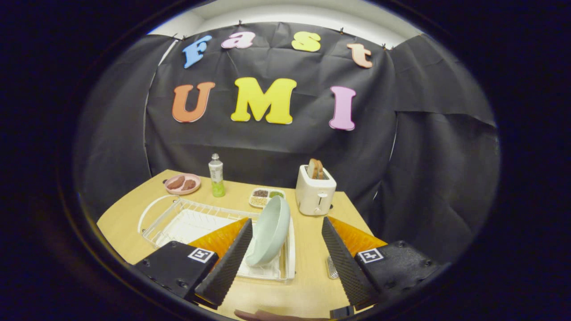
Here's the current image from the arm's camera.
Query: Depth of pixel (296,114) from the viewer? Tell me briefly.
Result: Roughly 766 millimeters.
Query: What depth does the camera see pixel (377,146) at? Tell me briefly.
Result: 810 millimeters.
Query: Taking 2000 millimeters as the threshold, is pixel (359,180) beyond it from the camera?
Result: No
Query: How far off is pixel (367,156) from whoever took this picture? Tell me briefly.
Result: Depth: 833 millimeters.
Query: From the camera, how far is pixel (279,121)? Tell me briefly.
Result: 772 millimeters from the camera.
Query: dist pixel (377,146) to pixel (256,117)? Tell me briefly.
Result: They're about 782 millimeters apart.
